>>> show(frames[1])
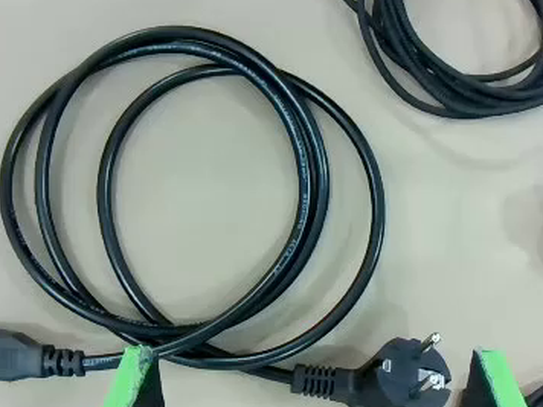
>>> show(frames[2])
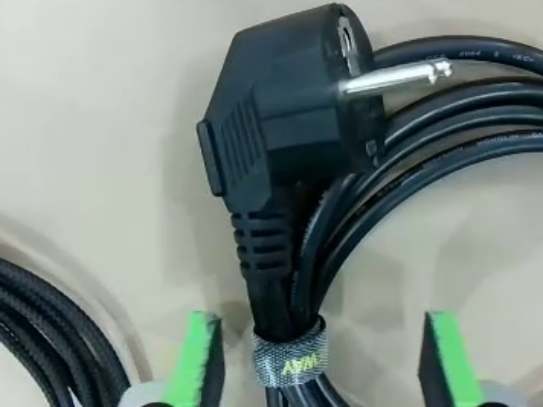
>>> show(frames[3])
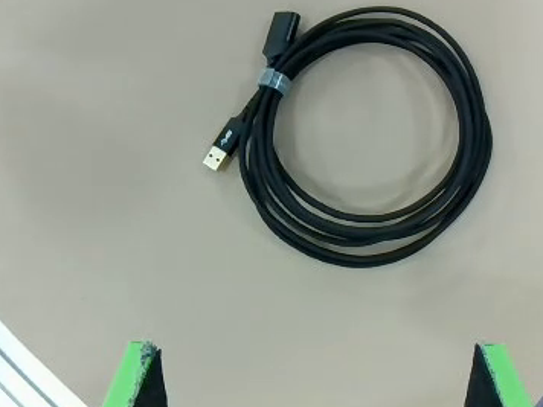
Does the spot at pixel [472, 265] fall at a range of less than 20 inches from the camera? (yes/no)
yes
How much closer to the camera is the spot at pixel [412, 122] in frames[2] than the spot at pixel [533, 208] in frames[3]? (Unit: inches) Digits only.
7.0
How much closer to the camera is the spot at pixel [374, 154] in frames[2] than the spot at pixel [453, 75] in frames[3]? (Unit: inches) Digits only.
7.9
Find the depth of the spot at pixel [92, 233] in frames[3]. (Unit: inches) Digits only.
13.8
